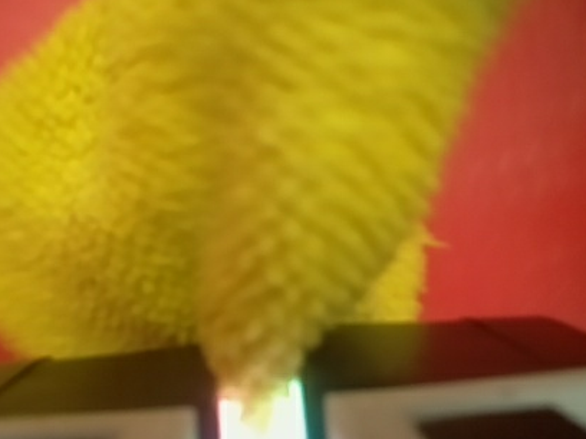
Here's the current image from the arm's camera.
- the spot at (578, 22) distance from lens: 0.111 m
- the spot at (540, 141) distance from lens: 0.113 m
- the spot at (585, 125) distance from lens: 0.115 m
- the spot at (572, 83) distance from lens: 0.113 m
